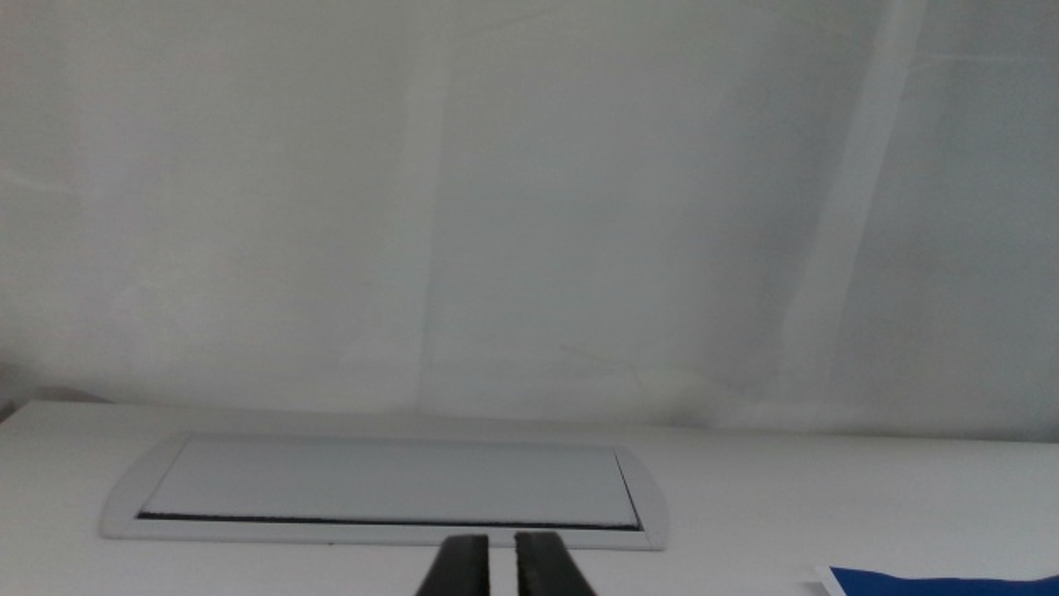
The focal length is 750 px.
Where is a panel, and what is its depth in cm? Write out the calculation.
Pixel: (389, 490)
Opposite edges: (119, 484), (663, 498)
Size in pixels = √((663 - 119)² + (498 - 484)²) = 544 px
Actual size ≈ 34.7 cm
Distance = focal length · actual size / size in pixels = 750 · 34.7 / 544 = 47.8 cm
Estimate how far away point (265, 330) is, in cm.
56.3
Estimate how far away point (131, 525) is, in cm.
43.1
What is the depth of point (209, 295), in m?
0.552
